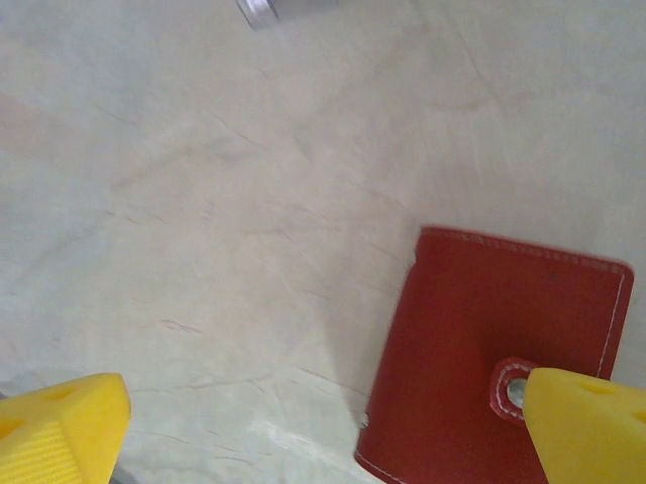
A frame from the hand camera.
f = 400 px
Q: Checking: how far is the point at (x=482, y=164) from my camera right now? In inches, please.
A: Roughly 7.1 inches.
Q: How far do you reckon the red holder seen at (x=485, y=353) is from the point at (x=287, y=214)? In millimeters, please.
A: Roughly 122 millimeters.
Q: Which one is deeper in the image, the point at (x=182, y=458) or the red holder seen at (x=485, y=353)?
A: The point at (x=182, y=458).
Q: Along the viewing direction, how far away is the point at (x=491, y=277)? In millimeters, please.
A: Roughly 154 millimeters.
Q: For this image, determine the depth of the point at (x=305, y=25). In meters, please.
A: Roughly 0.241 meters.
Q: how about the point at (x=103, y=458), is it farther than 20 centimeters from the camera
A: Nope.
